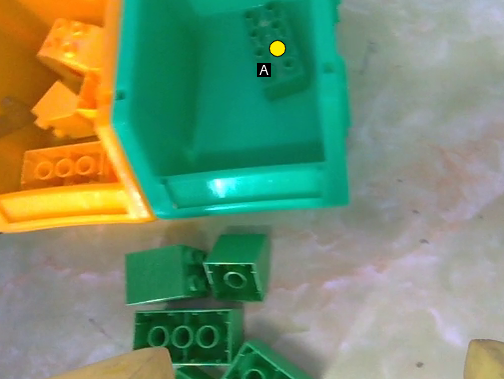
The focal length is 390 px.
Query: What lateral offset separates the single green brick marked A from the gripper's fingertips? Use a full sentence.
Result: The sideways correction needed to align the end effector with the single green brick marked A is 2.5 cm left.
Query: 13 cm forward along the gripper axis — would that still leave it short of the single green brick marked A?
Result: yes
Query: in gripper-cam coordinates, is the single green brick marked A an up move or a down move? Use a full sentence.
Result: For pointing at the single green brick marked A, the required shift in the wrist image is up.
